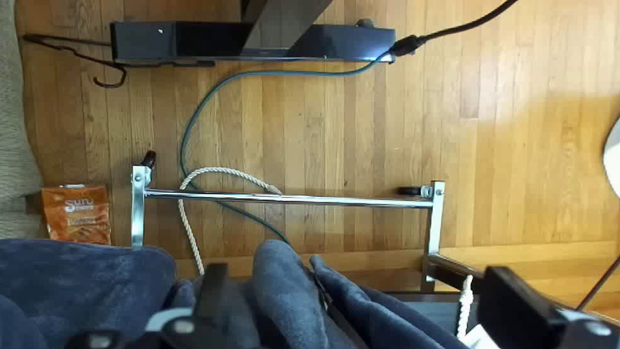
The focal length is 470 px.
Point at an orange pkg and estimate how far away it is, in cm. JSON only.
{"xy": [74, 202], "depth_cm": 106.4}
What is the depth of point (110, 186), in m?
1.096
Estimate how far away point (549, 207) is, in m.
1.323
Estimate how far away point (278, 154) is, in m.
1.158
